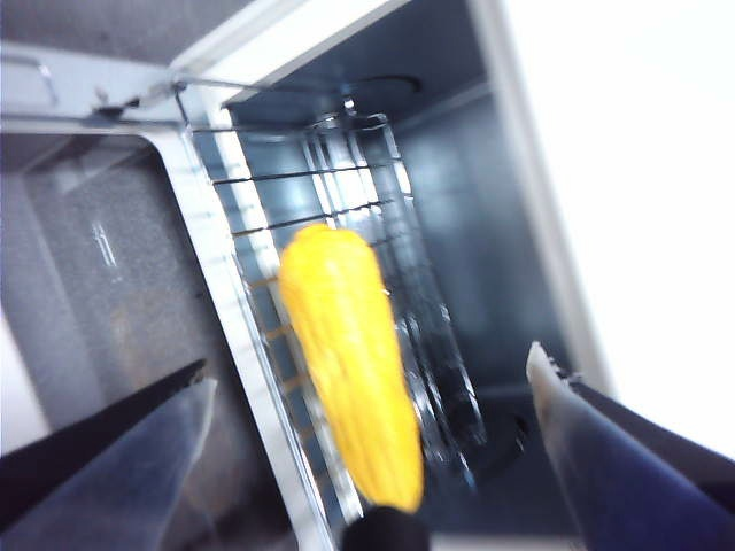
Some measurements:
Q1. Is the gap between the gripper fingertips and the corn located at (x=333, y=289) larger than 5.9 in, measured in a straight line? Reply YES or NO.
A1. NO.

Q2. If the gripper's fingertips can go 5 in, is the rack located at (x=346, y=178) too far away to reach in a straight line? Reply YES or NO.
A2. YES.

